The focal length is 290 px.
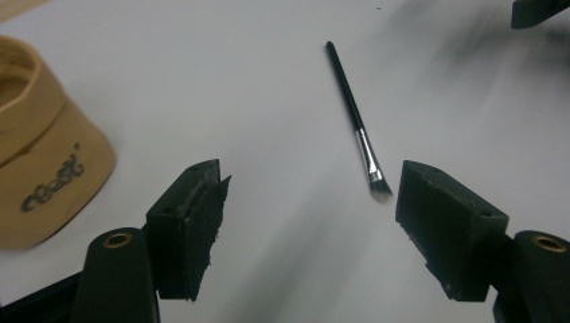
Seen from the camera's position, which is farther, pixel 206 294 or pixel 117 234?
pixel 206 294

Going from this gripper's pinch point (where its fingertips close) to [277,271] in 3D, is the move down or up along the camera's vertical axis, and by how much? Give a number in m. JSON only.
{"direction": "down", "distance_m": 0.054}

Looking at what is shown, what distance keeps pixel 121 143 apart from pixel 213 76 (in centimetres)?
8.8

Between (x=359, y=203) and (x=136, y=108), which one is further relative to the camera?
(x=136, y=108)

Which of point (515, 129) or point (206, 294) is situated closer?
point (206, 294)

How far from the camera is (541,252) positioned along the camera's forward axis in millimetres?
61

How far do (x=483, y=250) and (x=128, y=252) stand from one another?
0.265 feet

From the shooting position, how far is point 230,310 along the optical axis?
0.153m

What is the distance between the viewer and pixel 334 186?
0.636 ft

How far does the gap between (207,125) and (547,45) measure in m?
0.328

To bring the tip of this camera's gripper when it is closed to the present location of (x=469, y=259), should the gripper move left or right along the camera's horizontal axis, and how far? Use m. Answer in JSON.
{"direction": "right", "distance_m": 0.035}

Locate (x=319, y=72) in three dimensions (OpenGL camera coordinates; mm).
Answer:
(29, 77, -249)

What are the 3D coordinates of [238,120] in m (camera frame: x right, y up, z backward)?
(-0.035, 0.031, -0.219)

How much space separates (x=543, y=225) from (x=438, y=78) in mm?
134

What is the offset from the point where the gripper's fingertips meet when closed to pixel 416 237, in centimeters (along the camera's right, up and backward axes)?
(3.1, -1.6, 2.4)

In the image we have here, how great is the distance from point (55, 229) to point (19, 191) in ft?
0.121

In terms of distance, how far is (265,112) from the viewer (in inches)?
8.81

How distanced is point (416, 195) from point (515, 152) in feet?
0.592

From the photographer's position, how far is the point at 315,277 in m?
0.163

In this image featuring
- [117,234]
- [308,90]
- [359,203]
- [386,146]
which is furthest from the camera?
[308,90]

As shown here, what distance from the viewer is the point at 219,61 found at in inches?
9.88

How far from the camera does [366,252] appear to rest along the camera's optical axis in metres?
0.172

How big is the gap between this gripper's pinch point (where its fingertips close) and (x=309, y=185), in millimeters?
81

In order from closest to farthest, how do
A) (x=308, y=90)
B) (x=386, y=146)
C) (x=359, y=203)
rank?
(x=359, y=203), (x=386, y=146), (x=308, y=90)

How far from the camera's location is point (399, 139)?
0.216m

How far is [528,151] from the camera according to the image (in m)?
0.215

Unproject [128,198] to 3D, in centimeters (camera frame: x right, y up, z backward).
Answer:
(-9.8, -2.3, -18.2)
